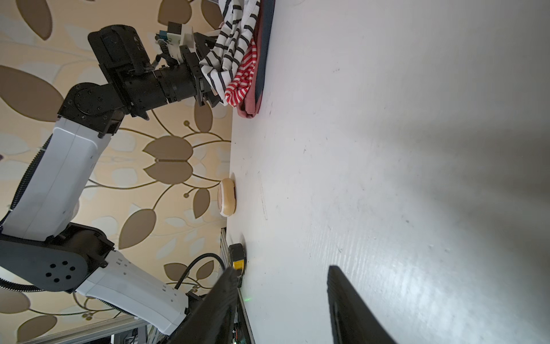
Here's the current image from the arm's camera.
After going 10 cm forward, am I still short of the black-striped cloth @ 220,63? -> Yes
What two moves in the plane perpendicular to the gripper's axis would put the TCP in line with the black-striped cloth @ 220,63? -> Left by 10.5 cm and up by 9.2 cm
